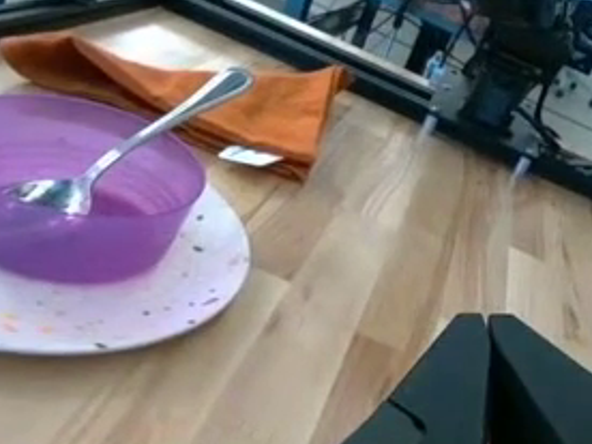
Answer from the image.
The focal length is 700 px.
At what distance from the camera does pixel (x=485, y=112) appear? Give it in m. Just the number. 0.704
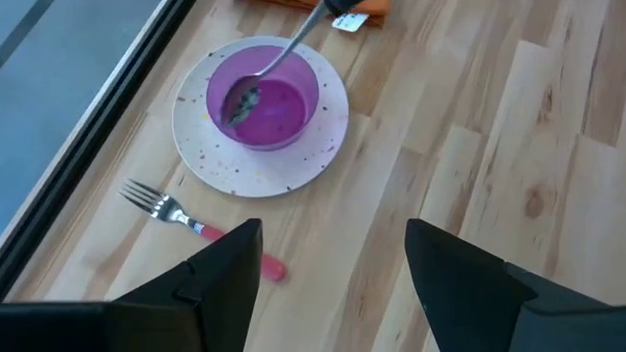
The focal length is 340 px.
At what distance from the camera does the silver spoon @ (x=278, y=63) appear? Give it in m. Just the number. 0.367
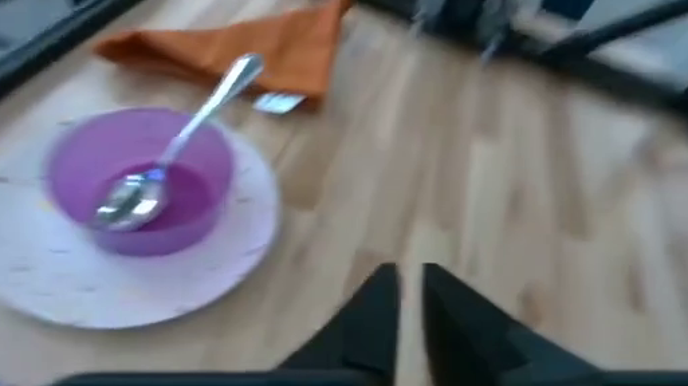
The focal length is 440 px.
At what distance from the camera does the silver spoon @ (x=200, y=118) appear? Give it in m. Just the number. 0.347
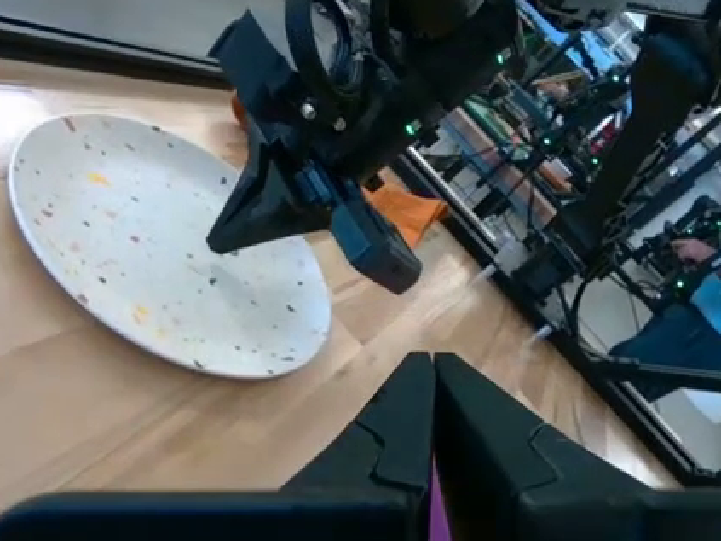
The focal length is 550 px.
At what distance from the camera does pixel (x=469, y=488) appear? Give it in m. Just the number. 0.075
